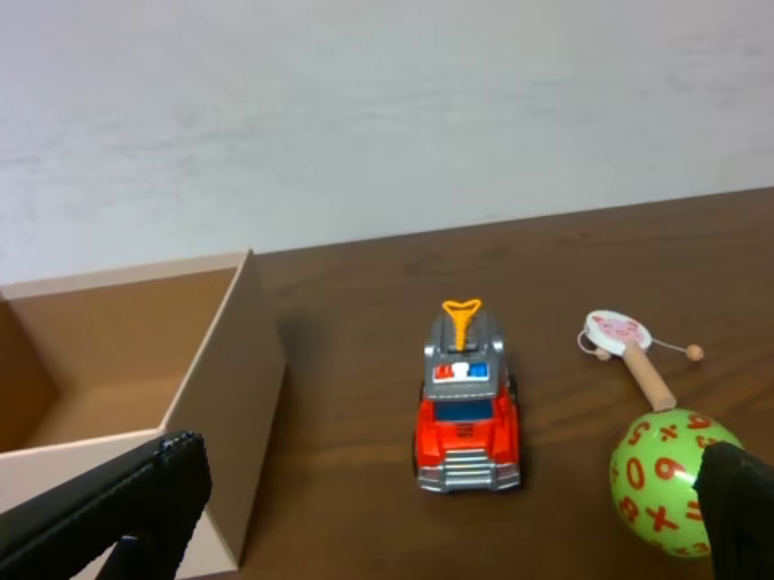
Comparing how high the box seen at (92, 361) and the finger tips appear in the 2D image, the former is higher.
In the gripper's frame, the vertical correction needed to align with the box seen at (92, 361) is 15.1 centimetres down.
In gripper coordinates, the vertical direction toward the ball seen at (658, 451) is down.
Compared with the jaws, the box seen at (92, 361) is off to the left.
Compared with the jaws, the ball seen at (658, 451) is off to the right.
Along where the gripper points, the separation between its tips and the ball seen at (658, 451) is 11.3 centimetres.
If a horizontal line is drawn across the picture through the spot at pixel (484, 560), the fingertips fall above it.
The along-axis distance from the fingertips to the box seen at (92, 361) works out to 27.3 centimetres.
